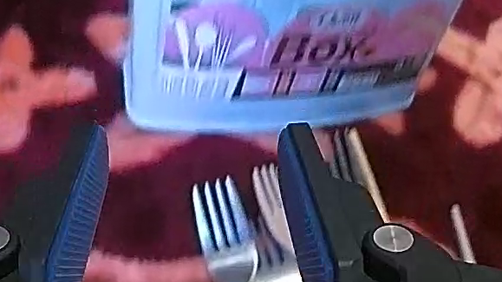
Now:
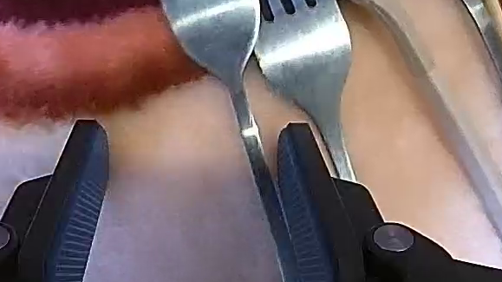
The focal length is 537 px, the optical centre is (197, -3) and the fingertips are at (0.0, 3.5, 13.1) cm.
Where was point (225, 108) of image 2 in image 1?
out of view
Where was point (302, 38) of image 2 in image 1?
[277, 280]
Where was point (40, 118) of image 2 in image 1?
out of view
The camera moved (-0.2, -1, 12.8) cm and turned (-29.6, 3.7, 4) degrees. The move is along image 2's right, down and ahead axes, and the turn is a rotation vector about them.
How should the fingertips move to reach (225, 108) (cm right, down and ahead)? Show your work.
Same point in image 1: out of view, so can't triangulate
Estimated depth ~ 12.8 cm
Right of the camera = (x - centre x) * depth / focal length = (225 - 197) * 12.8 / 537 = 0.7 cm
Down from the camera = (y - centre y) * depth / focal length = (108 - (-3)) * 12.8 / 537 = 2.6 cm
Offset = (right, down, depth) - fingertips = (0.7, 2.6, 12.8) - (0.0, 3.5, 13.1) = (0.7, -0.9, -0.3) cm
Is that point where the fingertips would close? yes
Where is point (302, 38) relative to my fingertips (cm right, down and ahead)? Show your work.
Same point in image 1: (277, 280)
Lens distortion: too large to triangulate
Estimated depth ~ 13.3 cm
Right of the camera = (x - centre x) * depth / focal length = (302 - 197) * 13.3 / 537 = 2.6 cm
Down from the camera = (y - centre y) * depth / focal length = (38 - (-3)) * 13.3 / 537 = 1.0 cm
Offset = (right, down, depth) - fingertips = (2.6, 1.0, 13.3) - (0.0, 3.5, 13.1) = (2.6, -2.5, 0.2) cm
Is that point where the fingertips would close? no
